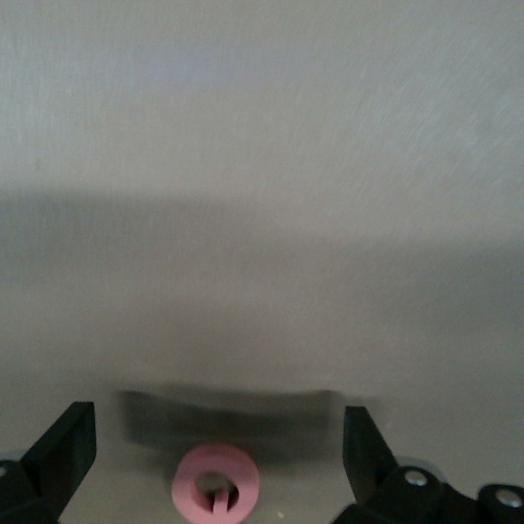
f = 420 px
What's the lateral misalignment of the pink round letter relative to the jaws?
left by 1.3cm
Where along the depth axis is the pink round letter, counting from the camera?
15.9cm
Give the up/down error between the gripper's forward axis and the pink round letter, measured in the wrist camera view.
down by 2.4cm
